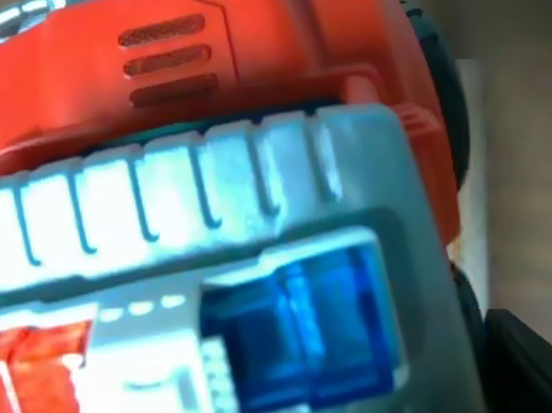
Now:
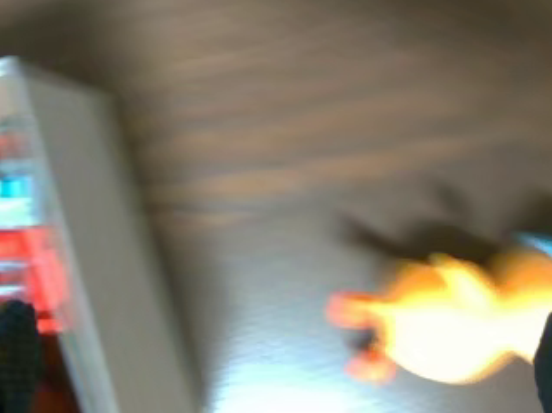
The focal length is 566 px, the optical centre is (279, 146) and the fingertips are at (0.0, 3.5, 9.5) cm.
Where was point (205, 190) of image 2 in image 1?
[539, 253]
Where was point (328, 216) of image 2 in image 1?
out of view
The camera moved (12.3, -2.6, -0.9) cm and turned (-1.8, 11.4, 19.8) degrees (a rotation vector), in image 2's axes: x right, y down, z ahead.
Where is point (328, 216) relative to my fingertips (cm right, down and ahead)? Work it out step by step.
Same point in image 1: out of view, so can't triangulate
Depth by eye ≈ 29.3 cm
Right of the camera = (x − centre x) × depth / focal length = (328 − 279) × 29.3 / 566 = 2.5 cm
Down from the camera = (y − centre y) × depth / focal length = (216 − 146) × 29.3 / 566 = 3.6 cm
From the fingertips = (right, down, depth) − fingertips = (2.5, 3.6, 29.3) − (0.0, 3.5, 9.5) = (2.5, 0.1, 19.8) cm
Between the fingers? no
